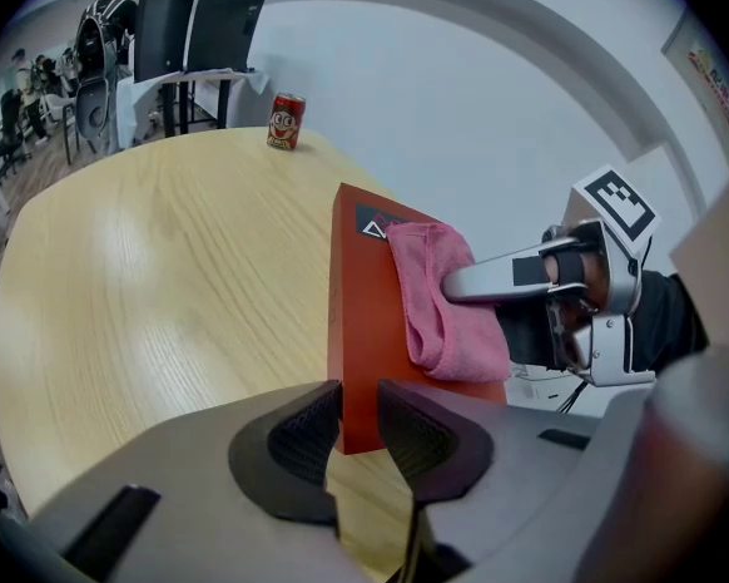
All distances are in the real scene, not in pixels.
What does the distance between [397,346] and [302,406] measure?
2.88 inches

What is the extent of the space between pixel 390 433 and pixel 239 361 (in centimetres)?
10.4

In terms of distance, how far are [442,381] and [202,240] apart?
0.767ft

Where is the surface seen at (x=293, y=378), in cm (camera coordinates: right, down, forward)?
(-4.7, 5.9, 11.7)

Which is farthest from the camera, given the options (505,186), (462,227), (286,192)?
(462,227)

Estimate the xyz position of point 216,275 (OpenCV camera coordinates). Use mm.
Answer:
(-116, -12, 124)

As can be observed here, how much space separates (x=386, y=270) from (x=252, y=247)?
12.1 cm

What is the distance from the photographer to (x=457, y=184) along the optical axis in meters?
0.674

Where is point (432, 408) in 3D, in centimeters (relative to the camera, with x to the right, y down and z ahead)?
(3.0, 5.1, 7.4)

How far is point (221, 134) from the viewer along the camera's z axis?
0.707 ft

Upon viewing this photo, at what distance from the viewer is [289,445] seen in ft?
0.206

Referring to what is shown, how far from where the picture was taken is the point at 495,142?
1.657 feet

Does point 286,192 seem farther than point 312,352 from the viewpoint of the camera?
Yes

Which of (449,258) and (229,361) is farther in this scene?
(449,258)

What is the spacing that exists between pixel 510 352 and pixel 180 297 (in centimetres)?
27.5

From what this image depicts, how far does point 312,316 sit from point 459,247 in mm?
139

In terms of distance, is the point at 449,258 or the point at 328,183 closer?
the point at 449,258

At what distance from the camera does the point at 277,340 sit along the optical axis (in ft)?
0.407

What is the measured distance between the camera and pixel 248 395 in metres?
0.098

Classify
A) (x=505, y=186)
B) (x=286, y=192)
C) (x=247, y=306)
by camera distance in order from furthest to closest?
1. (x=505, y=186)
2. (x=286, y=192)
3. (x=247, y=306)

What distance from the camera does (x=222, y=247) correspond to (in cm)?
13.7

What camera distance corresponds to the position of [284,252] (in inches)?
6.42

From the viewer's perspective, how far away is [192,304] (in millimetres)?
107
